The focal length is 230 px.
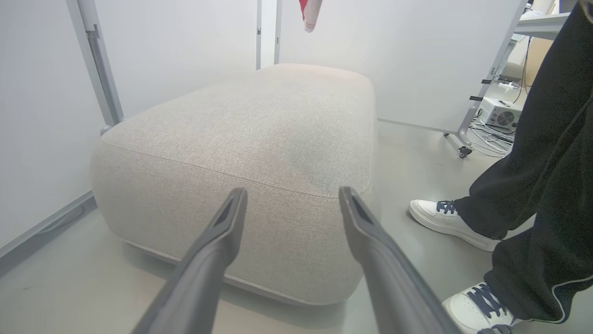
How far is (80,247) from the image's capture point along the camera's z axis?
0.577m

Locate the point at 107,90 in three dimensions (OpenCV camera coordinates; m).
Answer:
(-0.543, -0.221, 0.638)

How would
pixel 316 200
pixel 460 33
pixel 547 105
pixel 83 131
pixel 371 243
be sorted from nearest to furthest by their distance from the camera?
pixel 371 243
pixel 316 200
pixel 547 105
pixel 83 131
pixel 460 33

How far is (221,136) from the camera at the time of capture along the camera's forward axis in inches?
15.60

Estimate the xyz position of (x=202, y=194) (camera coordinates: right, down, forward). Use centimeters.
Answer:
(-14.3, 4.1, 35.3)

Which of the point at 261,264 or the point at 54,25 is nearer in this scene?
the point at 261,264

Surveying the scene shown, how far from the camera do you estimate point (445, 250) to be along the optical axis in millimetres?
688

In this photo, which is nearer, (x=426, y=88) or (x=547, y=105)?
(x=547, y=105)

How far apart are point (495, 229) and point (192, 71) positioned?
1.199 m

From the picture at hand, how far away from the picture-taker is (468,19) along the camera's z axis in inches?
40.01

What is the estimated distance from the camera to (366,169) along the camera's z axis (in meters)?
0.385

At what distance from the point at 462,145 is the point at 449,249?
80.2 cm

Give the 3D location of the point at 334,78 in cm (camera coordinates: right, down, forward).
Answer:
(13.6, -32.0, 82.8)

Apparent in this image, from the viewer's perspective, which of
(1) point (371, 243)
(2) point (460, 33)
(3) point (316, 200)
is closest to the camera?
(1) point (371, 243)

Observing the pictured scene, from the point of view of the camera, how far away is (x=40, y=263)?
525 mm

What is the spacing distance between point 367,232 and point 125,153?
446 millimetres

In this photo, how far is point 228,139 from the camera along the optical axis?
1.280 ft

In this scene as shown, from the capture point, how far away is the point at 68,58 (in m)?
0.522

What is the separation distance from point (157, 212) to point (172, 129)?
0.488 ft

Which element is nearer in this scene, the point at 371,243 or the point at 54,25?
the point at 371,243

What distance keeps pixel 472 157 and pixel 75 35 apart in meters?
1.710

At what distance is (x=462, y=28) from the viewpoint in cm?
104.3

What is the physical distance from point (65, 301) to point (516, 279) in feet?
3.077
